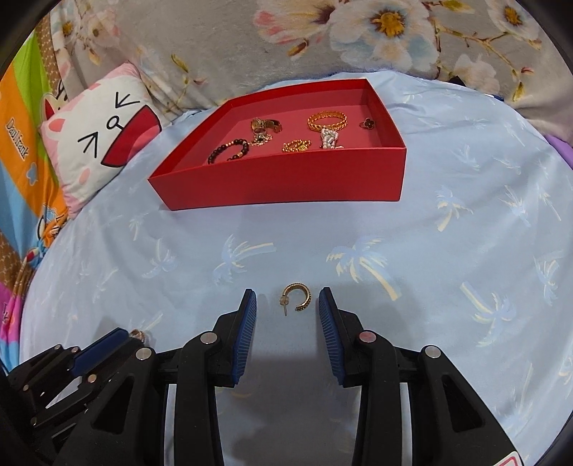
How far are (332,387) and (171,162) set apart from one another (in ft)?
0.868

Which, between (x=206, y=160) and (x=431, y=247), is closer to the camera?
(x=431, y=247)

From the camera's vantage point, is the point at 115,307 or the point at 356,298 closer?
the point at 356,298

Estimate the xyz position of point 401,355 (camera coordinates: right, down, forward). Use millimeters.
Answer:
(43, 43, 67)

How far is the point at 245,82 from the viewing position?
1.385 feet

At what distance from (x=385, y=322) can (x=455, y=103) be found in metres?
0.361

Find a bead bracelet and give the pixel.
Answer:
(229, 150)

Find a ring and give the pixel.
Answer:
(367, 123)

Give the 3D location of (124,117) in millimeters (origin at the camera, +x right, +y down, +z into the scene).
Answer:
(-401, -302, 368)

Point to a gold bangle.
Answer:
(327, 120)

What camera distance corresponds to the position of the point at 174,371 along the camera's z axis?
2.43 inches

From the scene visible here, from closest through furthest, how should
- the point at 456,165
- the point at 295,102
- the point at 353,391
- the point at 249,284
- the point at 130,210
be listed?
1. the point at 353,391
2. the point at 249,284
3. the point at 456,165
4. the point at 130,210
5. the point at 295,102

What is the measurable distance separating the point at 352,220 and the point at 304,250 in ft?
0.143

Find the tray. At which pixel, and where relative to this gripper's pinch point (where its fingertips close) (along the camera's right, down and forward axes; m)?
[280, 183], offset (-0.007, -0.083, 0.043)

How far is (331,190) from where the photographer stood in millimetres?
169

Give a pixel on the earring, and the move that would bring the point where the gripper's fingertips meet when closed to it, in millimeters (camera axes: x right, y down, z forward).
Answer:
[138,334], offset (-109, 31, -6)

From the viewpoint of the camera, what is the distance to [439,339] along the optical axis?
0.306 ft

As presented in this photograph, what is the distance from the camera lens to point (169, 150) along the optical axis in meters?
0.359

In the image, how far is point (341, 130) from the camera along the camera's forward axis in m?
0.254

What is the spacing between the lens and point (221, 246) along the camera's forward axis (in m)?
0.175

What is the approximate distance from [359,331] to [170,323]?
0.130 m

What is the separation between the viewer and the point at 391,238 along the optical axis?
0.143 metres
